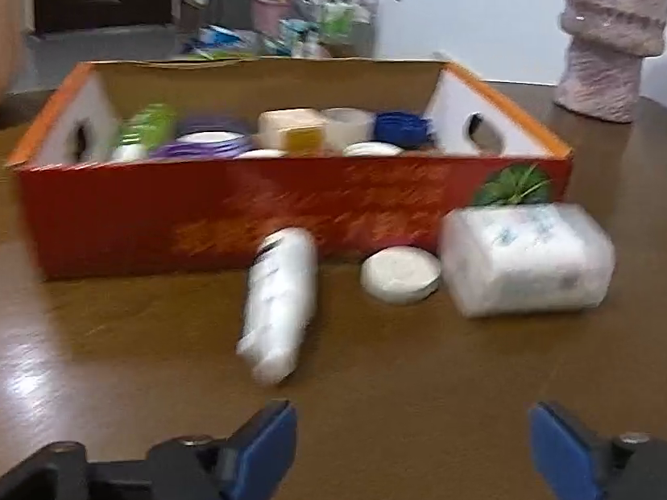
Question: To make the white round lid at pixel x=395, y=275 as far from the camera as the pink vase at pixel x=614, y=18, which way would the white round lid at pixel x=395, y=275 need to move, away from the camera or toward the camera?
[A] toward the camera [B] away from the camera
Answer: [B] away from the camera

Question: Were the two exactly the same model, which would appear bigger in this gripper's view, the white round lid at pixel x=395, y=275 or the pink vase at pixel x=614, y=18?
[A] the pink vase [B] the white round lid
Answer: [B] the white round lid

Question: Should a planner that only sees the left half of the picture be able to grasp the pink vase at pixel x=614, y=18?
[A] yes [B] no
Answer: [B] no

Question: Gust hitting the red cardboard box at pixel x=198, y=214 on its outward-facing side: would it move left or right in the photo?
[A] left [B] right
Answer: [B] right

Question: Which vertical edge of the frame is the closest one to the pink vase at pixel x=614, y=18, left or right?
[A] right [B] left
Answer: [A] right

